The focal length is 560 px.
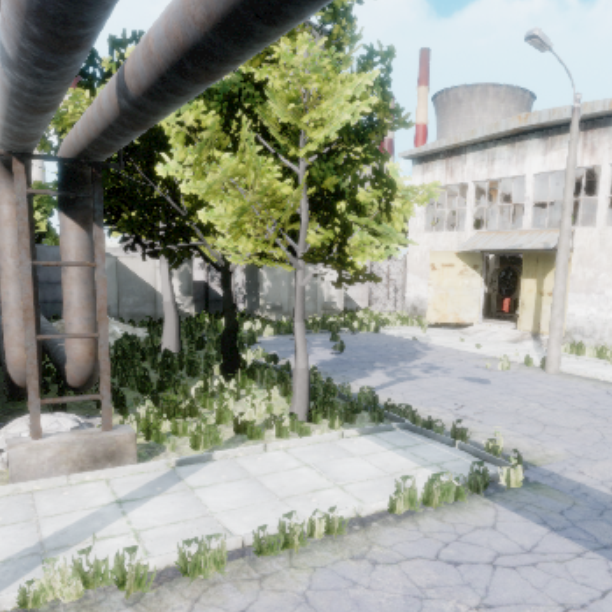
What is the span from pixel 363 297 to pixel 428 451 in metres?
29.4

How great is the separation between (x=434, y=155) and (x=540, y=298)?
37.9ft

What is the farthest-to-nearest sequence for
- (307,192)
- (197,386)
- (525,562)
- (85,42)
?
(197,386) > (307,192) > (525,562) > (85,42)

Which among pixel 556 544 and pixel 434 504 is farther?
pixel 434 504

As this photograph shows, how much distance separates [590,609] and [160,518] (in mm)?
5410

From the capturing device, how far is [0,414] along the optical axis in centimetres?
1267

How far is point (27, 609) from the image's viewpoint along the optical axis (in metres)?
5.64

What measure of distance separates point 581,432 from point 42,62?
1138 centimetres

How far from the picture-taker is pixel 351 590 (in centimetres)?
576

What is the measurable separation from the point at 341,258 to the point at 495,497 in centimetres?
537

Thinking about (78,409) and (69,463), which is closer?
(69,463)

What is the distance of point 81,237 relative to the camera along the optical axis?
423 inches

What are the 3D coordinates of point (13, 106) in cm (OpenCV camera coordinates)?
(-281, -191, 614)

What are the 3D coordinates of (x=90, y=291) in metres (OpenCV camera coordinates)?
(-3.83, -0.18, 10.87)

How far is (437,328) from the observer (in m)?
30.6

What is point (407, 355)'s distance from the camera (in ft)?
70.1

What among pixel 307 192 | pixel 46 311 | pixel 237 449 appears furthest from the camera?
pixel 46 311

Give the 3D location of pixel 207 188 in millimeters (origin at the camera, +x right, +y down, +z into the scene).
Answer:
(-1581, -1920, 10006)

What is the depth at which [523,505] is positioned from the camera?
775 cm

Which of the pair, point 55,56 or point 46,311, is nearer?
point 55,56

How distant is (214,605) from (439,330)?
84.0 ft

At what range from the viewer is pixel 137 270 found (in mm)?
28678

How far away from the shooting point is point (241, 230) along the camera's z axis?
10.8 m
